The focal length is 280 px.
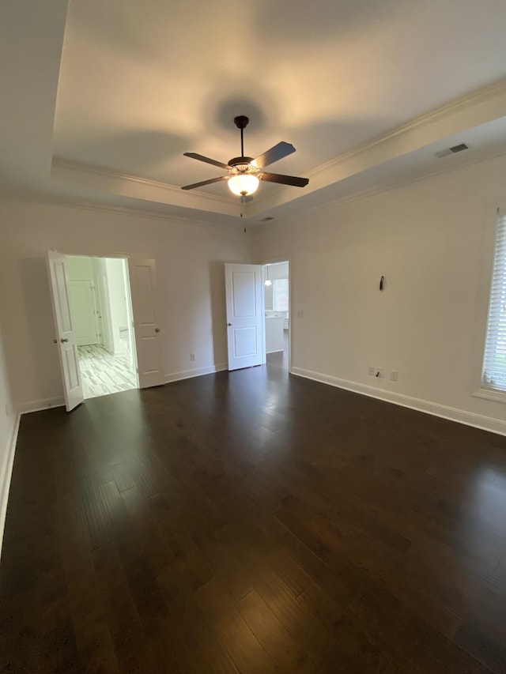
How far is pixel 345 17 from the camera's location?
1663 millimetres

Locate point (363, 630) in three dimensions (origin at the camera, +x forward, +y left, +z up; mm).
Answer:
(1288, -502, -1339)

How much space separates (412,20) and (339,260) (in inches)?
111

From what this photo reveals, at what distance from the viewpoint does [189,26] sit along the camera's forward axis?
169 cm

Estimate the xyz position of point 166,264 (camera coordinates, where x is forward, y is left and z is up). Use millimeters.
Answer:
(4863, 1489, 1251)

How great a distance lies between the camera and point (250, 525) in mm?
1897

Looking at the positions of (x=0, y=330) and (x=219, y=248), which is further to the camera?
(x=219, y=248)

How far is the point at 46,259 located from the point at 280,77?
3329 millimetres

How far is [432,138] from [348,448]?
9.99ft

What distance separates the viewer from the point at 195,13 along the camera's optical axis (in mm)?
1609

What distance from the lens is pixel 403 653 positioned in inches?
47.4

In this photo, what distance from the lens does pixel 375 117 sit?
2598 millimetres

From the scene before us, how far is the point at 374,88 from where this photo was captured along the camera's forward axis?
7.29 ft

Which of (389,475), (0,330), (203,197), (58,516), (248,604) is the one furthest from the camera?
(203,197)

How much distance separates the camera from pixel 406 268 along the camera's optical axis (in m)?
3.60

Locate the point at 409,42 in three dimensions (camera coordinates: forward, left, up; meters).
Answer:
(1.83, -1.02, 1.91)

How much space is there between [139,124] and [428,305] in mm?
3642

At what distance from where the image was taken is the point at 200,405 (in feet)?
13.0

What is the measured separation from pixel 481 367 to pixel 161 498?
3.44 metres

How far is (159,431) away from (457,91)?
4212 millimetres

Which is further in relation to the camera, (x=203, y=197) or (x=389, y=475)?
(x=203, y=197)

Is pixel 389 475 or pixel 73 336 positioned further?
pixel 73 336

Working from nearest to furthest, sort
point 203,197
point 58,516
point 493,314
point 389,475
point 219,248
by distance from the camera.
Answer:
point 58,516, point 389,475, point 493,314, point 203,197, point 219,248
